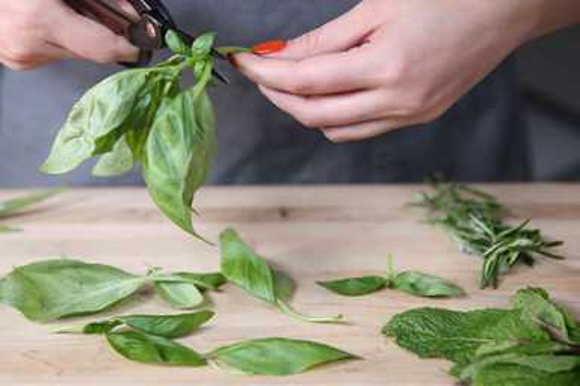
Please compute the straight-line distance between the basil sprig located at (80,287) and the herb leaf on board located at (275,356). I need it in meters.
My estimate is 0.111 metres.
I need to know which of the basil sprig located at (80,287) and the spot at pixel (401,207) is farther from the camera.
The farther one is the spot at pixel (401,207).
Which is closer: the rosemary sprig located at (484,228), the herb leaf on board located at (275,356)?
Closer: the herb leaf on board
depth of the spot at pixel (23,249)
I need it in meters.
Roughly 0.808 metres.
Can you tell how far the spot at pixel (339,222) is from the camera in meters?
Looks like 0.841 metres.
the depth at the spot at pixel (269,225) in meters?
About 0.840 metres from the camera.
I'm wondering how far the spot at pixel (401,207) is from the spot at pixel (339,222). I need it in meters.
The distance is about 0.043 metres.
